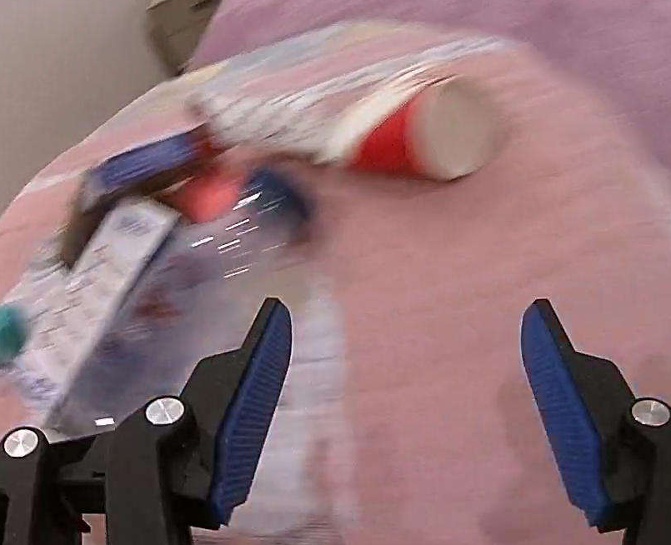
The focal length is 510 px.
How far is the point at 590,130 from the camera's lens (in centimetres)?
24.4

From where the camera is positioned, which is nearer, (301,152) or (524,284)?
(524,284)

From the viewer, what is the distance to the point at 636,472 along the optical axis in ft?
0.22

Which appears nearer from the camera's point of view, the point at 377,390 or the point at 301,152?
the point at 377,390

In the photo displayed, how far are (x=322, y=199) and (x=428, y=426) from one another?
145 millimetres

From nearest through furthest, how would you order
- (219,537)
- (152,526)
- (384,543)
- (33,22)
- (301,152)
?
(152,526) < (384,543) < (219,537) < (301,152) < (33,22)

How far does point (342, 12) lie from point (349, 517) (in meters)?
0.92

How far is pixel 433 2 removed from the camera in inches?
31.38

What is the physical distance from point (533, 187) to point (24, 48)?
1.60 m

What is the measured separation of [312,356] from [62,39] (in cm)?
170.3

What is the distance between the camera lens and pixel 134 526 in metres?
0.06

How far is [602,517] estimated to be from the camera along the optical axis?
6.6 cm

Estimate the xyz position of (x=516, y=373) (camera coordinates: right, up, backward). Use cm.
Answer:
(7.0, -4.2, -19.4)

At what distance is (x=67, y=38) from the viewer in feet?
4.80

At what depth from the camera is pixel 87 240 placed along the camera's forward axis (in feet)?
0.92

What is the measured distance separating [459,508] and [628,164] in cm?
18.1

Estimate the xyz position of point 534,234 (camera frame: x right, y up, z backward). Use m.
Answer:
(0.091, 0.016, -0.223)

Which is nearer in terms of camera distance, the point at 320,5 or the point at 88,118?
the point at 320,5

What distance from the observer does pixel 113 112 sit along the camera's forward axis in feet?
5.61

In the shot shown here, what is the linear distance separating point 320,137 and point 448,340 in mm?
146

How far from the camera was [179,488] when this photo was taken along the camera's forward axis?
0.08m

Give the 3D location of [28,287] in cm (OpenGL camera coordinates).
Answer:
(-24.7, -2.2, -36.1)

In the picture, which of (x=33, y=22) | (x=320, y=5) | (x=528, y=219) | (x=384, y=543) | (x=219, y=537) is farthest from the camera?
(x=33, y=22)
